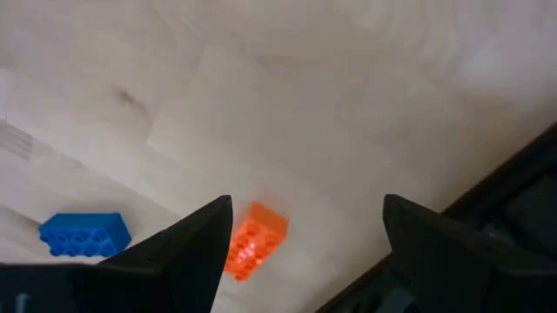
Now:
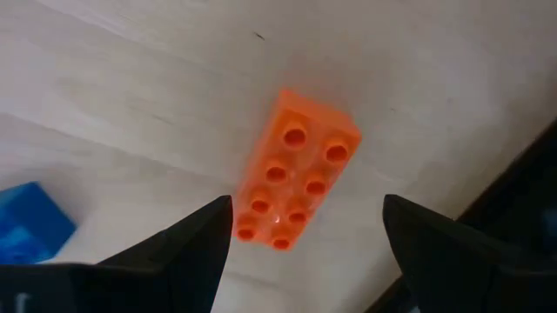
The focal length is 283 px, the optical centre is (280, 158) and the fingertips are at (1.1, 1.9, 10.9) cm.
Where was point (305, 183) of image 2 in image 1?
[253, 253]
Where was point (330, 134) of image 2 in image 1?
[267, 235]
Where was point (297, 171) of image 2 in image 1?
[249, 247]
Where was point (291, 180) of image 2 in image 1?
[246, 250]
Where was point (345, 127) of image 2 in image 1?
[276, 230]
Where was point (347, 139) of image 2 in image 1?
[275, 239]
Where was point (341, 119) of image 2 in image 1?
[277, 226]
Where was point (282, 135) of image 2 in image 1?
[245, 231]
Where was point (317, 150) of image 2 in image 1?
[260, 241]
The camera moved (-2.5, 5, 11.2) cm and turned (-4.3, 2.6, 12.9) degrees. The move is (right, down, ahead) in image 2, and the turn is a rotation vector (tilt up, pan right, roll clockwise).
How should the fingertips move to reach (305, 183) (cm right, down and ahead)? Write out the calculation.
Match in image 1: (253, 253)
Lens distortion: small
Without the rotation = (253, 253) rotated by (4.3, -2.6, -12.9) degrees = (260, 235)
Parallax in y = 235 - 183 = 52 px
Pixels from centre = 235 - 158 = 77 px
Depth = (focal length * move down - pixels from centre * move ahead) / parallax = (283 * 5 - 77 * 11.2) / 52 = (1415 - 862.4) / 52 = 552.6 / 52 = 10.6 cm
Right of the camera = (x - centre x) * depth / focal length = (305 - 280) * 10.6 / 283 = 0.9 cm
Down from the camera = (y - centre y) * depth / focal length = (183 - 158) * 10.6 / 283 = 0.9 cm
Offset = (right, down, depth) - fingertips = (0.9, 0.9, 10.6) - (1.1, 1.9, 10.9) = (-0.2, -1.0, -0.3) cm
If I closed now, would that point be between the fingertips? yes
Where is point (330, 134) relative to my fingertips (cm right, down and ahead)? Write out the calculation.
Match in image 1: (267, 235)
Lens distortion: small
Without the rotation = (267, 235) rotated by (4.3, -2.6, -12.9) degrees = (269, 215)
Parallax in y = 215 - 134 = 81 px
Pixels from centre = 215 - 158 = 57 px
Depth = (focal length * move down - pixels from centre * move ahead) / parallax = (283 * 5 - 57 * 11.2) / 81 = (1415 - 638.4) / 81 = 776.6 / 81 = 9.6 cm
Right of the camera = (x - centre x) * depth / focal length = (330 - 280) * 9.6 / 283 = 1.7 cm
Down from the camera = (y - centre y) * depth / focal length = (134 - 158) * 9.6 / 283 = -0.8 cm
Offset = (right, down, depth) - fingertips = (1.7, -0.8, 9.6) - (1.1, 1.9, 10.9) = (0.6, -2.7, -1.3) cm
If I closed now, would that point be between the fingertips? no
